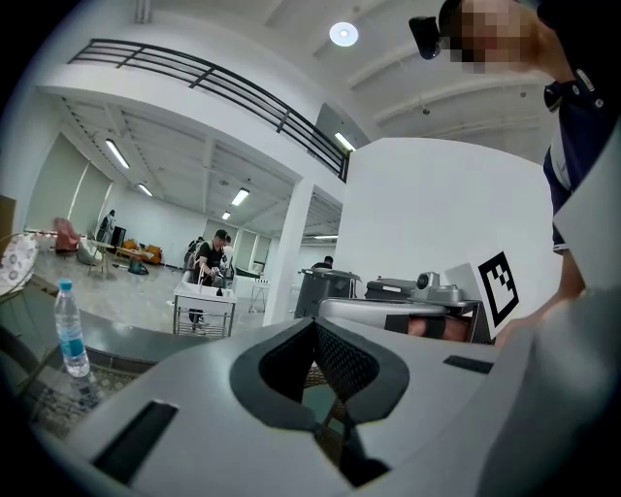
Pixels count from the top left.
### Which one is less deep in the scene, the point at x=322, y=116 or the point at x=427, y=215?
The point at x=427, y=215.

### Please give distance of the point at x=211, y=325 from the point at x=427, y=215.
3.24 meters.

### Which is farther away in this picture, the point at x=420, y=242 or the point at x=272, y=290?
The point at x=272, y=290.

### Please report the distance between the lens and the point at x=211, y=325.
1.71 meters.

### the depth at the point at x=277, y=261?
1.90 meters.

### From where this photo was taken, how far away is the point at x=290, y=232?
1.87 meters.

